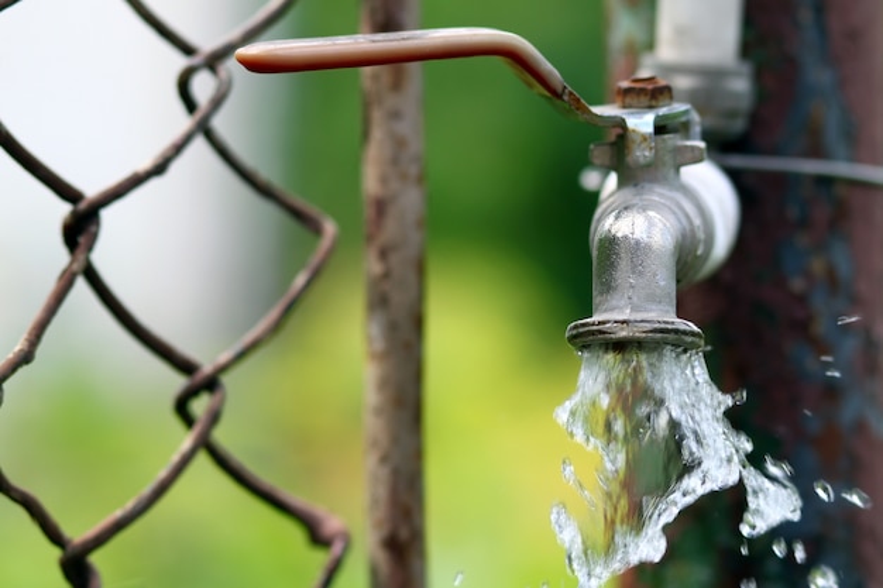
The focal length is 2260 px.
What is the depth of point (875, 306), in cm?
62.5
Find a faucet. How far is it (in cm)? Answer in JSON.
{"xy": [652, 220], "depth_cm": 48.2}
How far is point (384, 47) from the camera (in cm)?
43.3
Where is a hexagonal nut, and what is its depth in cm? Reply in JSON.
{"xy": [643, 93], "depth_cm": 51.2}
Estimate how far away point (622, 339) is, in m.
0.46
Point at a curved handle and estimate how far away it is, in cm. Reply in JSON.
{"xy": [460, 48], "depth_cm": 43.9}
